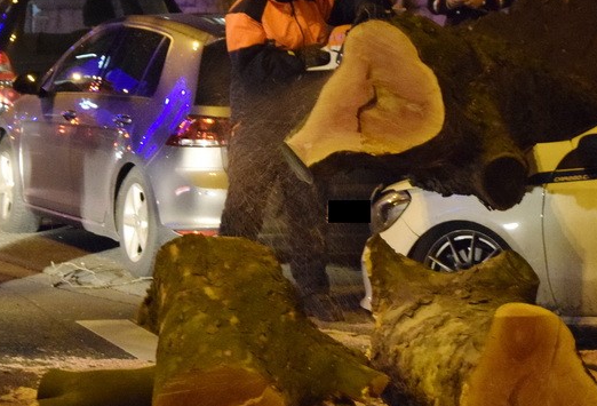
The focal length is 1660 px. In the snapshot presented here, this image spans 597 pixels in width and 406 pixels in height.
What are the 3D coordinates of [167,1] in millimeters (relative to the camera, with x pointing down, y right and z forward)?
(-1685, -1096, 13940)

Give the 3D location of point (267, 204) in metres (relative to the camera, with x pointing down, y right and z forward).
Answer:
(0.01, -0.17, 8.96)

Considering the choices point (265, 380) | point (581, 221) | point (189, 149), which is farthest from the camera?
point (189, 149)

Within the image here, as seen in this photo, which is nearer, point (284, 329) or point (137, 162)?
point (284, 329)

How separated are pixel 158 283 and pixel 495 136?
1.81m

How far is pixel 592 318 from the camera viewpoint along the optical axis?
322 inches

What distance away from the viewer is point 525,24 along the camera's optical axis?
1391 cm

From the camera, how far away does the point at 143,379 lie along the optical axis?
6.33 meters

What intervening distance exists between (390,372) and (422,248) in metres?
1.90

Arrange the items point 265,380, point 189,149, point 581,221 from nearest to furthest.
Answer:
point 265,380 → point 581,221 → point 189,149

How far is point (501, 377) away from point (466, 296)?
0.93m

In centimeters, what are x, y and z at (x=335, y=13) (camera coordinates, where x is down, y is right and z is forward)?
(-108, 21, 942)

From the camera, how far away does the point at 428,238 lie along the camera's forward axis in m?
8.66

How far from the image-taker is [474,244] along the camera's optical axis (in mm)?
8543

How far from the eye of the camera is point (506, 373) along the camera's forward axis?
233 inches

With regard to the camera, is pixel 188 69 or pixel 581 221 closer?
pixel 581 221

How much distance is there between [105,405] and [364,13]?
3.38 meters

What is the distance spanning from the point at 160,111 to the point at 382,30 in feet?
8.21

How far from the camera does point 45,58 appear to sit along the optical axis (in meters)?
13.2

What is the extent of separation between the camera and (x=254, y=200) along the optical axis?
8965 millimetres

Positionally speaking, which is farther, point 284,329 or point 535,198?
point 535,198

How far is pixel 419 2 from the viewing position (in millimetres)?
20340

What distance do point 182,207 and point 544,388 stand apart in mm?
4068
